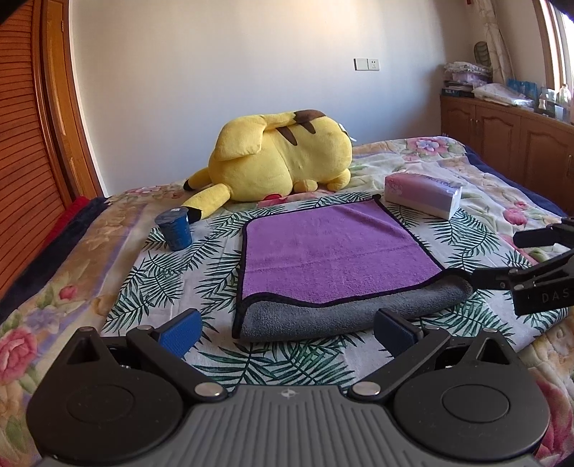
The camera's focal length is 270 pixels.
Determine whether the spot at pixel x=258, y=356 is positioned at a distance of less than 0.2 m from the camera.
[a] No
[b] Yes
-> [a] No
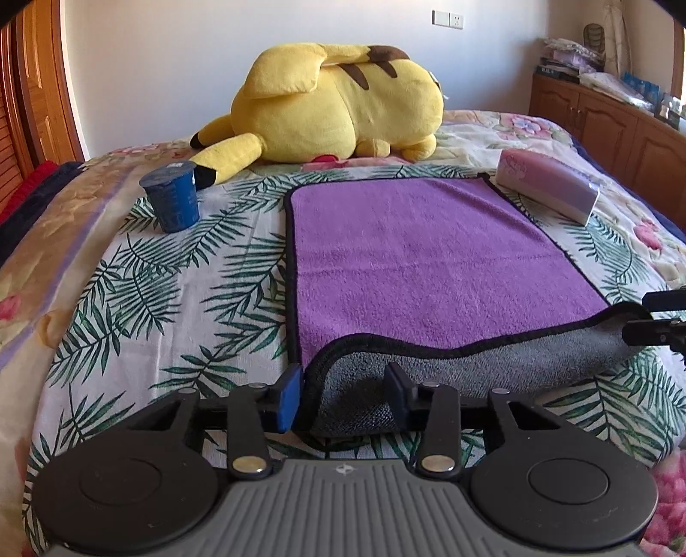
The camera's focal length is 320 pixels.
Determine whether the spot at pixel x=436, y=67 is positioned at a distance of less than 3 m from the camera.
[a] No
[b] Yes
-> [b] Yes
